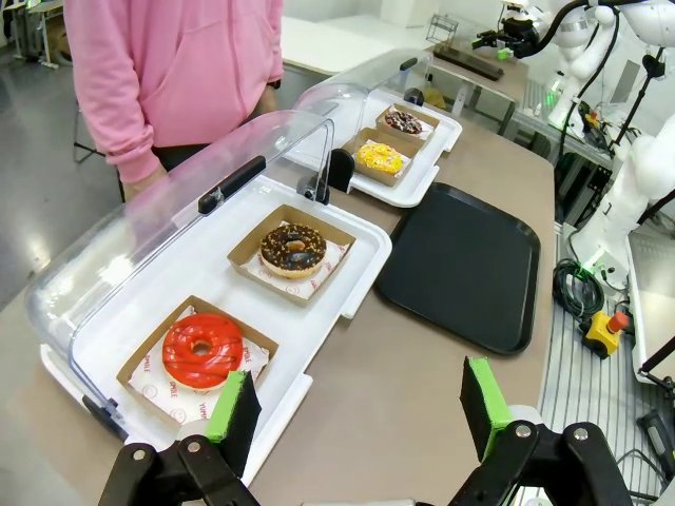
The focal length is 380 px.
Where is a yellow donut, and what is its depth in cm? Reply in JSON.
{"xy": [378, 157], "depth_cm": 73.4}
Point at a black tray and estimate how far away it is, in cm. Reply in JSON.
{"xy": [462, 264], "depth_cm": 62.4}
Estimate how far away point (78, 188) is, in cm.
179.0
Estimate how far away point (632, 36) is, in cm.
169.6
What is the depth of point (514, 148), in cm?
98.9
